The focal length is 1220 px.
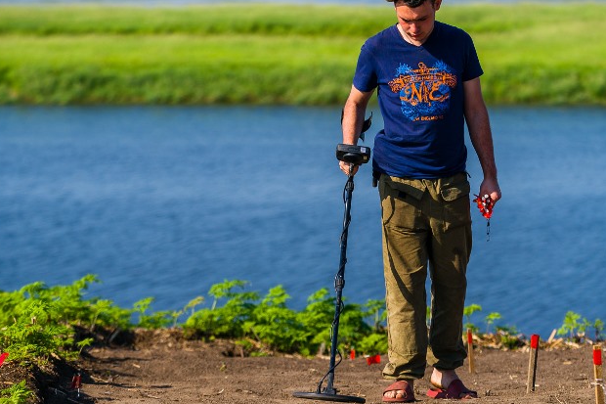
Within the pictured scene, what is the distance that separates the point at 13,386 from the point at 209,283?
29.6 feet

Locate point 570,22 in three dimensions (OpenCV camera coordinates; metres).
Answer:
(8.90, -5.99, 40.23)

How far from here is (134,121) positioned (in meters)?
28.7

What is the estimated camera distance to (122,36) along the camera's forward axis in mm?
40156

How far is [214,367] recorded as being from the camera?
7985mm

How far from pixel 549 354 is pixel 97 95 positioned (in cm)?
2489

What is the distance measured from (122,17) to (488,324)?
1386 inches

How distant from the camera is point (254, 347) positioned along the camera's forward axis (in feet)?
28.6

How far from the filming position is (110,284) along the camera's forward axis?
15.3 m

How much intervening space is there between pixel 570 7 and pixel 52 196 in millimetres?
28291

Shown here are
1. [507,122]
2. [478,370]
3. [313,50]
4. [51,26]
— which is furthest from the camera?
[51,26]

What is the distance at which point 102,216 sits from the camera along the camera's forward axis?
63.0 ft

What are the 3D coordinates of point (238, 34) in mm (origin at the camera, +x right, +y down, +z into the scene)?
(-2173, -5591, 40666)

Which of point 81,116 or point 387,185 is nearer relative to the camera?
point 387,185

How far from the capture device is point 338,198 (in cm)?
1959

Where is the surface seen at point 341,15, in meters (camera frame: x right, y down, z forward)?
(1.37, -6.63, 43.11)

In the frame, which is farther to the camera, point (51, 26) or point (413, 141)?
point (51, 26)

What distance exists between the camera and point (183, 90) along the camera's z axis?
31692 millimetres

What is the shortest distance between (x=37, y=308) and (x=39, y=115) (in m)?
23.1

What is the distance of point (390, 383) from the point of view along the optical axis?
7.25 meters

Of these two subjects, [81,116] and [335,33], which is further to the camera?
[335,33]

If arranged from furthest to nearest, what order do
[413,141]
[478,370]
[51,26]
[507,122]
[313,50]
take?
1. [51,26]
2. [313,50]
3. [507,122]
4. [478,370]
5. [413,141]

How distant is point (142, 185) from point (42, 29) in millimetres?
22072
